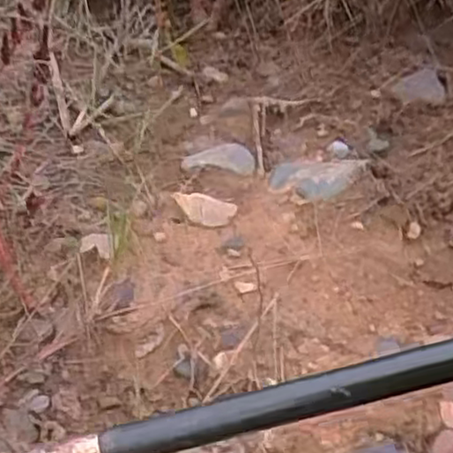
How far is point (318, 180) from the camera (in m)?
0.900
